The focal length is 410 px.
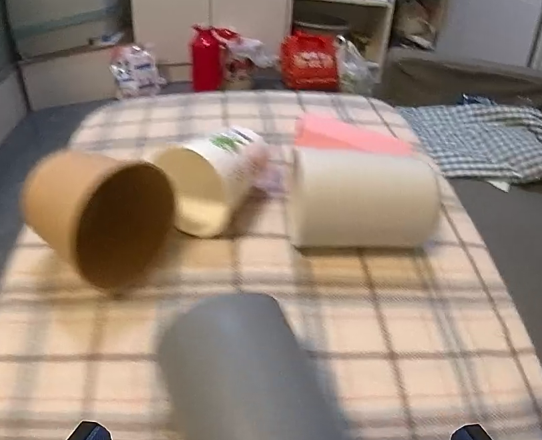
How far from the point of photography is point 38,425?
18.9 cm

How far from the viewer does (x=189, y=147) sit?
0.280 metres

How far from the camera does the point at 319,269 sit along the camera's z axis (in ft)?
0.957

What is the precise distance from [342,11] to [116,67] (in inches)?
44.44

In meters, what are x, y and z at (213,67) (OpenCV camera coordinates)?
(-0.228, -0.632, 1.586)

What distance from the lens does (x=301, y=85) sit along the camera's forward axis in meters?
1.777

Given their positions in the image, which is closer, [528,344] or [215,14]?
[528,344]

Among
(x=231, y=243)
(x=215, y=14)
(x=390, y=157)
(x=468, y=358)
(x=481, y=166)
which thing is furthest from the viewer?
(x=215, y=14)

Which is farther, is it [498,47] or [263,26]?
[263,26]

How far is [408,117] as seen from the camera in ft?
3.068

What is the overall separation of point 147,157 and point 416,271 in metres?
0.277

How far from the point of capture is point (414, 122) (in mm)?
918

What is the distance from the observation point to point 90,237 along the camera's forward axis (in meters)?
0.297

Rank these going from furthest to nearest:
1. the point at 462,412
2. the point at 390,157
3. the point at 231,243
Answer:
the point at 231,243 → the point at 390,157 → the point at 462,412

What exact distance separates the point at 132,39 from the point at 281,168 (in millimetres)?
1778

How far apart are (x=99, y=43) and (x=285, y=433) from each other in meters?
1.942

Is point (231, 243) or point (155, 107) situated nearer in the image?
point (231, 243)

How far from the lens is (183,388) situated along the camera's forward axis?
0.160m

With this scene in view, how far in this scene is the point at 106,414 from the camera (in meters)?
0.200

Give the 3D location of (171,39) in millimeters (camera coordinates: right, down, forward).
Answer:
(-458, -879, 1783)

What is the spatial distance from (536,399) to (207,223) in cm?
26.4

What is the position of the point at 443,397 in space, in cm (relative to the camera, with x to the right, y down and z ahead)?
(10.5, 10.3, 21.5)

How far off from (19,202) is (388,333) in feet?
4.407
